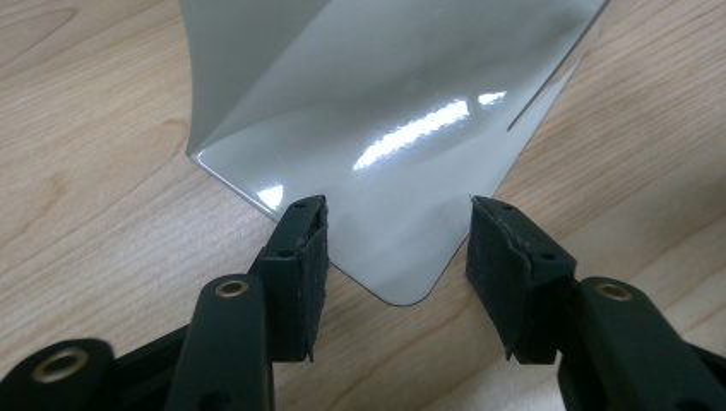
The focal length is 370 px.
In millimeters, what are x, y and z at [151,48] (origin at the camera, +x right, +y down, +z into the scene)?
(-75, -56, 130)

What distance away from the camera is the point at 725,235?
11.2 centimetres

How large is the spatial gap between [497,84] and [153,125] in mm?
116

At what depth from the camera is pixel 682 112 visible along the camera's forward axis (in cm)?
12.3

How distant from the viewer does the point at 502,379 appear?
0.102 meters

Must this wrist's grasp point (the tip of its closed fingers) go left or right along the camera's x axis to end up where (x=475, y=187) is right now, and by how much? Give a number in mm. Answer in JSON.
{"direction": "right", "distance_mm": 25}

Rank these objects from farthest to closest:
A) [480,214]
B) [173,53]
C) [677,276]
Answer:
[173,53]
[677,276]
[480,214]

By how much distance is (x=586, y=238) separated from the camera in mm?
112

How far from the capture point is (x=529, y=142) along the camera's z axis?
120mm

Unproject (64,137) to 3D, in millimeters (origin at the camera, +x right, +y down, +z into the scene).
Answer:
(-98, -22, 121)

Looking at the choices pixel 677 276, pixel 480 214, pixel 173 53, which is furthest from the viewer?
pixel 173 53

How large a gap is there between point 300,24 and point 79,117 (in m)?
0.081

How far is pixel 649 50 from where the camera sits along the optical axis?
5.11 inches

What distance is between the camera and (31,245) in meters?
0.111

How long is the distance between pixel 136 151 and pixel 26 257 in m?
0.044

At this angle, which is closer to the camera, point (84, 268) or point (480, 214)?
point (480, 214)

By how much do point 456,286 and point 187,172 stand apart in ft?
0.296

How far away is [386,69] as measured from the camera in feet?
0.420

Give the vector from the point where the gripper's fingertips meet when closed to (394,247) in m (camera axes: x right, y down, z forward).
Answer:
(0.000, 0.005, -0.002)

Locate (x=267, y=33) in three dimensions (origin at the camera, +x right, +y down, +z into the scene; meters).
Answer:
(-0.034, -0.062, 0.132)

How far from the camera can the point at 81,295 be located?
10.7 cm

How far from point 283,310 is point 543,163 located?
93 millimetres

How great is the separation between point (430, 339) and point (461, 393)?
0.016 m

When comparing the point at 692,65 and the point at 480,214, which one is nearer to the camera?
the point at 480,214

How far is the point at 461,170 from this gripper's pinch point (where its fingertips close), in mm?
29

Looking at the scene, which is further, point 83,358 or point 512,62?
point 512,62

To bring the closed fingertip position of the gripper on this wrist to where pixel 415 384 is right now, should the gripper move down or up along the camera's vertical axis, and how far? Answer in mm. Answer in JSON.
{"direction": "down", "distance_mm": 41}
